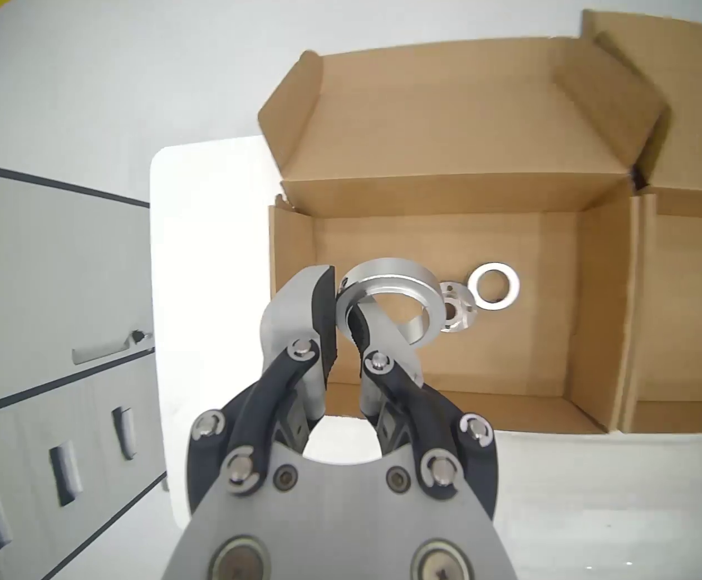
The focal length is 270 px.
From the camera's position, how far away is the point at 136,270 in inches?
23.85

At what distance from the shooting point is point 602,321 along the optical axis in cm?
24.4

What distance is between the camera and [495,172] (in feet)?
0.75

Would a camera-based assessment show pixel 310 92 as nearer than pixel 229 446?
No

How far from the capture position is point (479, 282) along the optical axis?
294 mm

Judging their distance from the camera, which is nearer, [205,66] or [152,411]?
[152,411]

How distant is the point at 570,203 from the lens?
25.9 centimetres

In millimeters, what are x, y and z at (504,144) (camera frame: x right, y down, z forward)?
(140, -133, 240)

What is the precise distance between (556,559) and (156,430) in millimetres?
876

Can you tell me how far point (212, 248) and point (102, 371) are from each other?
48.3 cm

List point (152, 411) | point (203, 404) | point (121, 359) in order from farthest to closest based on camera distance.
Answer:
point (152, 411) > point (121, 359) > point (203, 404)

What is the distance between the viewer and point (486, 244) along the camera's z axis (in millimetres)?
292

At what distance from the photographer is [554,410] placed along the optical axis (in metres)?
0.27

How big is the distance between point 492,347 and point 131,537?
2.19m

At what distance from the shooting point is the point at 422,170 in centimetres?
24.0

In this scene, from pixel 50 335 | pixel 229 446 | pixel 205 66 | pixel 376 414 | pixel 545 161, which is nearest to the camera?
pixel 229 446

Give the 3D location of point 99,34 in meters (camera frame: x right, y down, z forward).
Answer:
(-1.267, -1.296, 1.133)

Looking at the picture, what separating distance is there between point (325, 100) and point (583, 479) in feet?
1.86

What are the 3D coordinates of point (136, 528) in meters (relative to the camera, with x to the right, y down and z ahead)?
(-1.189, 1.325, 1.293)

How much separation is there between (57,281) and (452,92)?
2.333 ft

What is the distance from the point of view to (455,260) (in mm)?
298

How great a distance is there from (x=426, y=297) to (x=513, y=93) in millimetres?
325

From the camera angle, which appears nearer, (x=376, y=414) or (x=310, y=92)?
(x=376, y=414)
